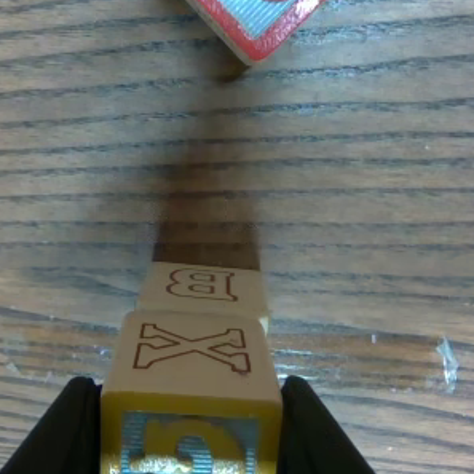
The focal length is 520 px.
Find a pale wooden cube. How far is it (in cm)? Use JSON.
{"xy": [192, 399], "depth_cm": 8.1}
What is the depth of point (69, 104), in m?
0.136
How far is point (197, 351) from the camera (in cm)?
9.4
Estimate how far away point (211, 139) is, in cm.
13.5
